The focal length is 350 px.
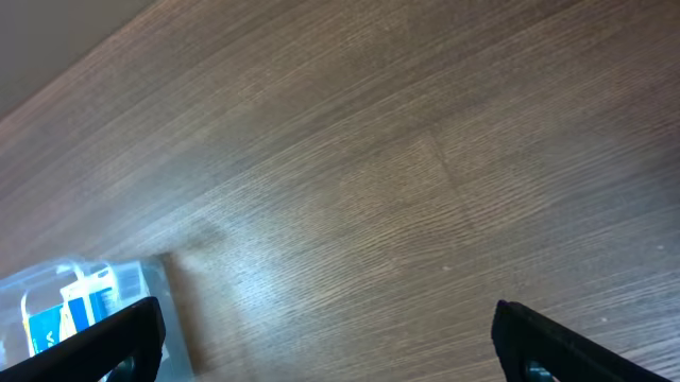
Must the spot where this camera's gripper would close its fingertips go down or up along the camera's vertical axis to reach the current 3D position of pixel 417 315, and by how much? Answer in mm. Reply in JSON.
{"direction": "down", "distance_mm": 75}

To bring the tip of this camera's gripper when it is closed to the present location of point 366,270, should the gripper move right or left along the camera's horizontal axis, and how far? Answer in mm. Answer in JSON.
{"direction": "right", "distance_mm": 27}

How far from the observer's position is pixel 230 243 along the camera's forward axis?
0.351m

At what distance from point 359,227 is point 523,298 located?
0.146 metres

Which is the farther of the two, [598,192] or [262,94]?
[262,94]

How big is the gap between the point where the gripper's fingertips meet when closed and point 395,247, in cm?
21.9

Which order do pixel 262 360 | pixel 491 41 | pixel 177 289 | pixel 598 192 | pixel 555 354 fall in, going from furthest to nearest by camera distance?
pixel 177 289 > pixel 262 360 > pixel 491 41 > pixel 598 192 > pixel 555 354

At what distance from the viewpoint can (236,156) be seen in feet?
1.165

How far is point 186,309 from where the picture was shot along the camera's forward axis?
36.0cm

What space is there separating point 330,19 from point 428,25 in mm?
94

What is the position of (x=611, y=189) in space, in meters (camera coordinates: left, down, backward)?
(-0.214, 0.000, -0.266)

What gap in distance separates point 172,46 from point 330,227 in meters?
0.274

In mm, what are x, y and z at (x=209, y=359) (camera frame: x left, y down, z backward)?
(130, 173, -349)

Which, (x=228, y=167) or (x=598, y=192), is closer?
(x=598, y=192)

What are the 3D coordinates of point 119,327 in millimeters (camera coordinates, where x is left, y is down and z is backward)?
(48, 30, -75)

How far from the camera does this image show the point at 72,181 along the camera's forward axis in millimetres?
413

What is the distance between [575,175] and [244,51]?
1.077 feet

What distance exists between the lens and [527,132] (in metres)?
0.284

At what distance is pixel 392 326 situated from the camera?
30.3 centimetres

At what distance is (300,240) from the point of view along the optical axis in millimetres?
331

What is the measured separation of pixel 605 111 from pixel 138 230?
460 mm

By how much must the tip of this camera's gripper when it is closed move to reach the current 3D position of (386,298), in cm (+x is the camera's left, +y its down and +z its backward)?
(-4.4, 6.2, -21.1)

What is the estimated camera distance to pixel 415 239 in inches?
11.91

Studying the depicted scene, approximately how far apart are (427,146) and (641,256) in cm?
18.0

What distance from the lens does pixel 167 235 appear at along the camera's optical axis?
0.372m

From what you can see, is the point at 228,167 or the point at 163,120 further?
the point at 163,120

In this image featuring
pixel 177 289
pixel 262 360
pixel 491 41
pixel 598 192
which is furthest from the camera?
pixel 177 289
